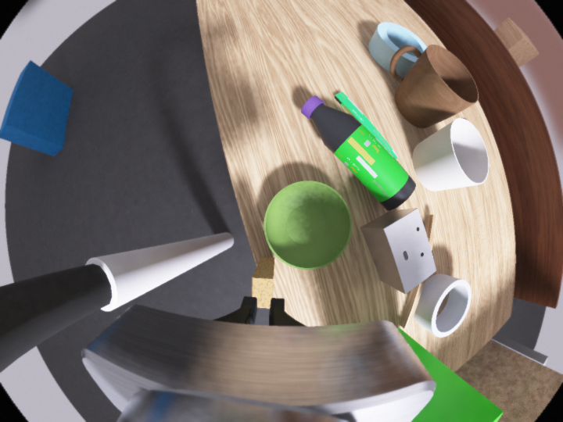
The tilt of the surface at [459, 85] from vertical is 2 degrees.
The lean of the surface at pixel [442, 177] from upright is 2 degrees.
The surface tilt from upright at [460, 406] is 0 degrees.
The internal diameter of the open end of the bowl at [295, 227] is 0.095 meters.
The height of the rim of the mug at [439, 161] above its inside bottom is 0.085 meters.
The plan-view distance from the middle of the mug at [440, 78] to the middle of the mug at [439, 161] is 0.105 meters.
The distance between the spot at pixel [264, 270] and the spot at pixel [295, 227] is 0.085 meters.
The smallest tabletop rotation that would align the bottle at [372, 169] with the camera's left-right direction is 45 degrees.
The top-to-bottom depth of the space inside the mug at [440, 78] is 0.106 meters.
